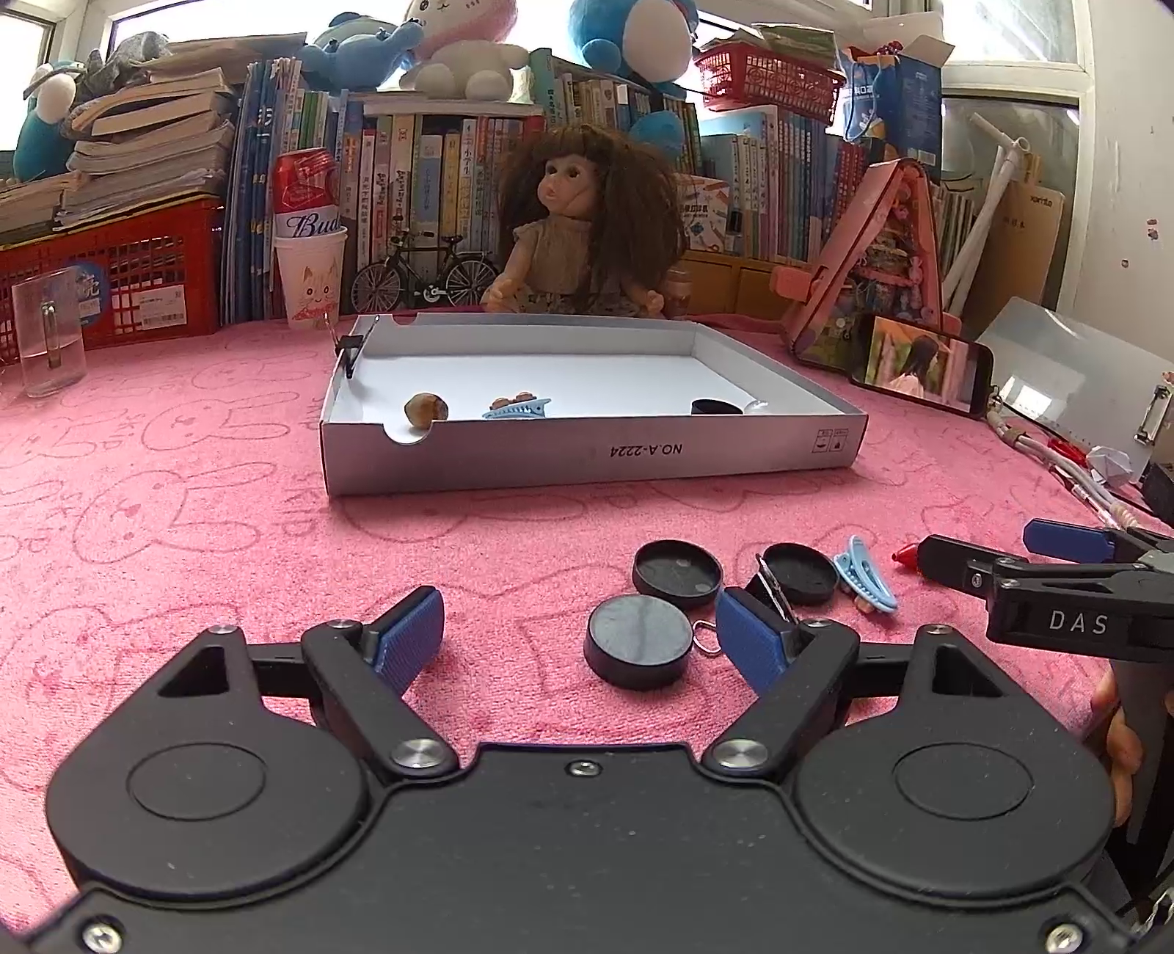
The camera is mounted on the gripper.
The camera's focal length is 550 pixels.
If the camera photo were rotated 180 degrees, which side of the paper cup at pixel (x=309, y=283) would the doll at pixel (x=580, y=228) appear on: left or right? left
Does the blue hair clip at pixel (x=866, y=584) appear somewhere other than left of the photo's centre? yes
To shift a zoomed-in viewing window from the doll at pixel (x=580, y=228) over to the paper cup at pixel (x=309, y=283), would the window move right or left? left
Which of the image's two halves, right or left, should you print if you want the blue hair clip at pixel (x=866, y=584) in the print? right
